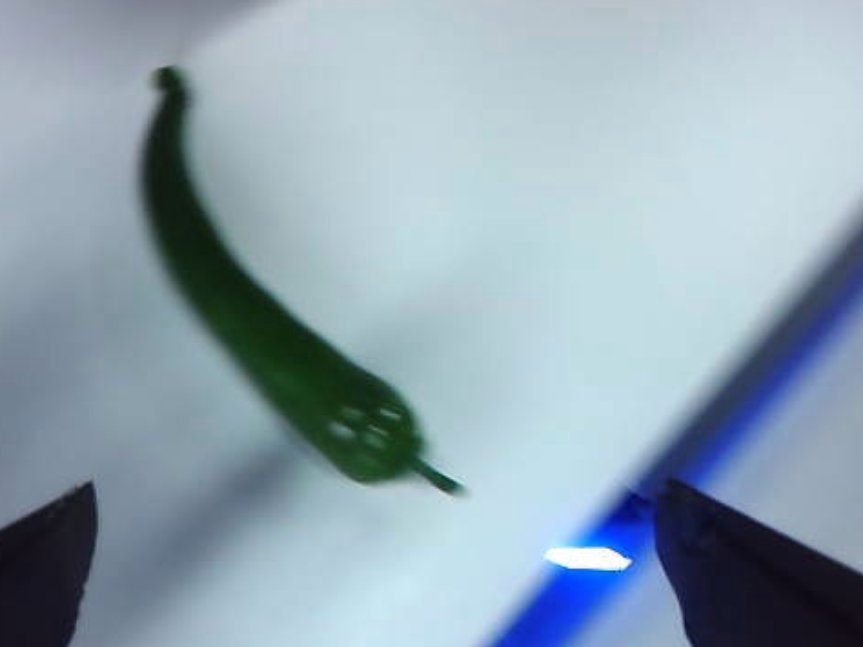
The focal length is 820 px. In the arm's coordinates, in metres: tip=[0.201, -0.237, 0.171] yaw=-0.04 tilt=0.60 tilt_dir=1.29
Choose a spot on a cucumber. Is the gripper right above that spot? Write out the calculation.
Cucumber: pixel (268, 325)
Spot straight below the gripper: (311, 520)
Gap right in the image ~ -0.016 m
Gap up in the image ~ 0.056 m
Image right, in the arm's axes = (cos(yaw), sin(yaw)) = (cos(-0.04), sin(-0.04)) = (0.999, -0.040)
Image up, in the arm's axes = (-sin(yaw), cos(yaw)) = (0.040, 0.999)
Move = gap right * image right + gap up * image up = -0.016 * (0.999, -0.040) + 0.056 * (0.040, 0.999) = (-0.014, 0.057) m
New position = tip + move = (0.201, -0.237) + (-0.014, 0.057) = (0.187, -0.180) m
Length of the move = sqrt((-0.014)**2 + 0.057**2) = 0.059 m
Lined up (within 0.02 m)? 0.059 >= 0.02, so no
